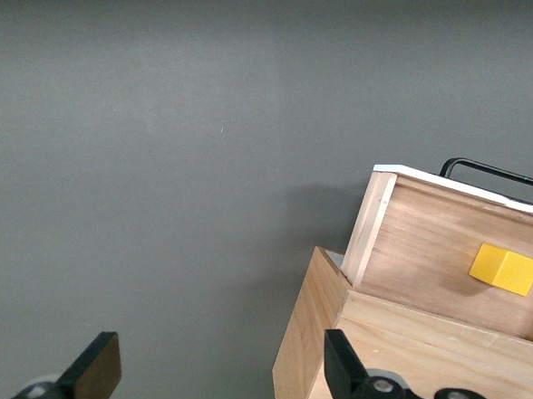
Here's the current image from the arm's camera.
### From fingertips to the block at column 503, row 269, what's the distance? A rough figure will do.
approximately 439 millimeters

